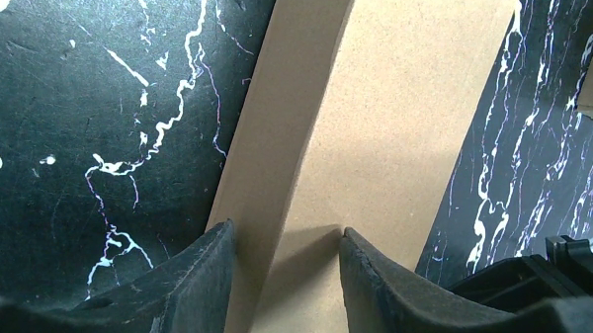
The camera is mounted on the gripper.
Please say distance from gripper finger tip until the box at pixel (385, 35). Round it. About 3 inches
